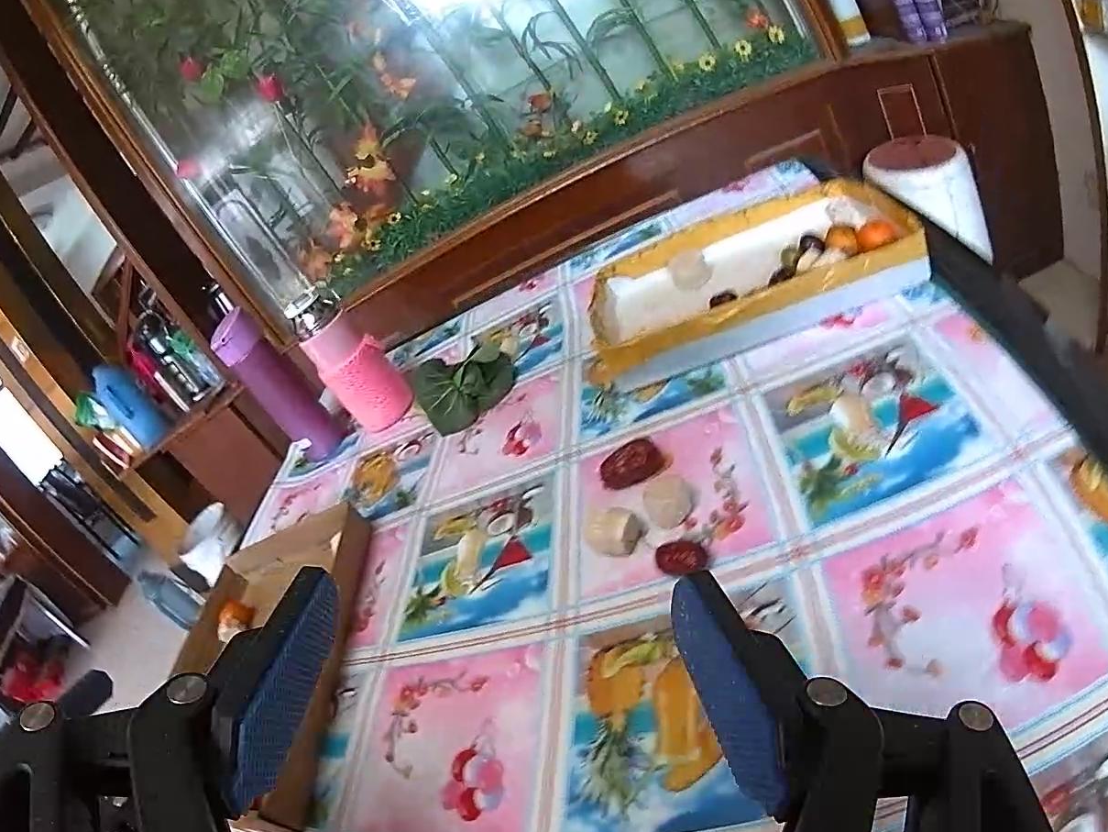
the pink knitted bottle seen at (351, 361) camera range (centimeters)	63
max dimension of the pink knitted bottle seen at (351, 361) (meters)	0.18
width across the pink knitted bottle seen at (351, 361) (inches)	3
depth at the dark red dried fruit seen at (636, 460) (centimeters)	37
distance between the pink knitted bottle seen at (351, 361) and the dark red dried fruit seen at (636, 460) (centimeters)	38
